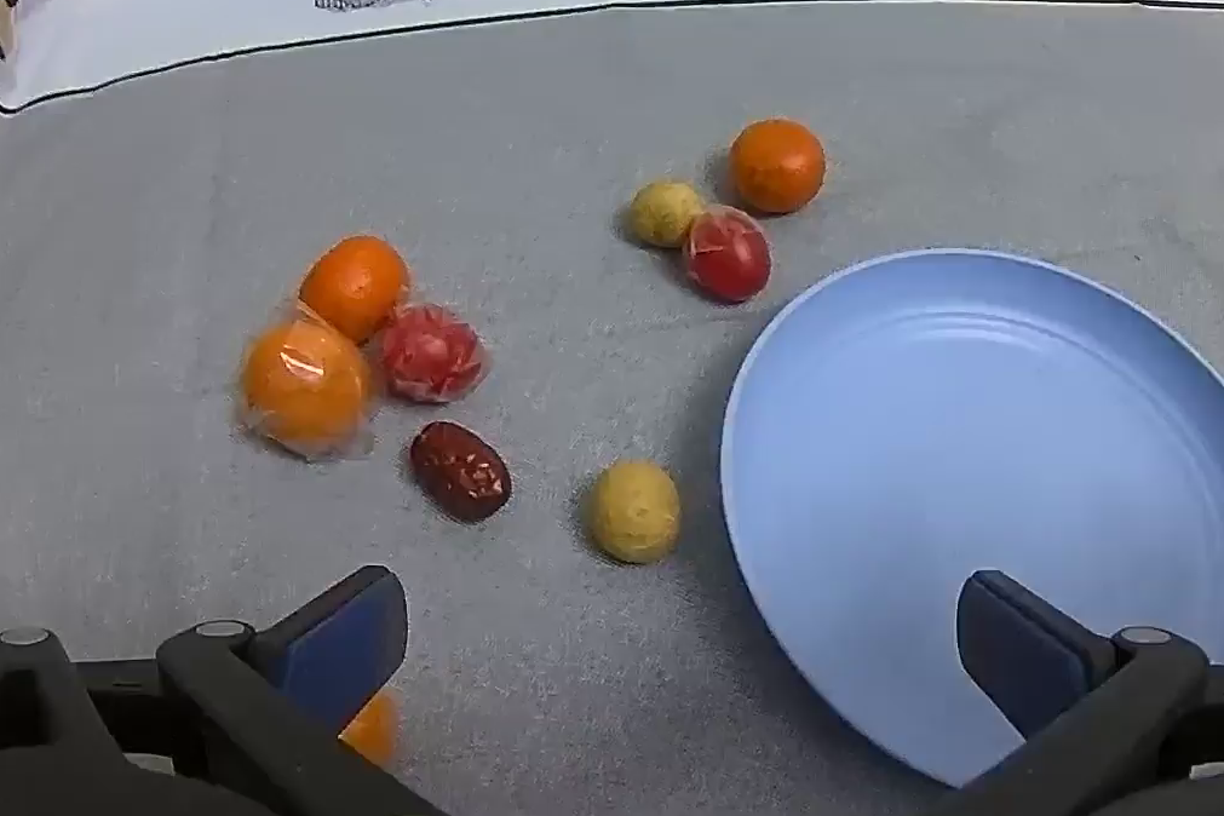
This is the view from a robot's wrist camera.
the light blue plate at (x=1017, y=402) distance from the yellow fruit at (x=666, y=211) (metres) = 0.15
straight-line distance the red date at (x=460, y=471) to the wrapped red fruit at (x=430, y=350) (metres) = 0.04
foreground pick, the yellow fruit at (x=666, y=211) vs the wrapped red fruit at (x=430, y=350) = wrapped red fruit
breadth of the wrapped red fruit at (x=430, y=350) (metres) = 0.04
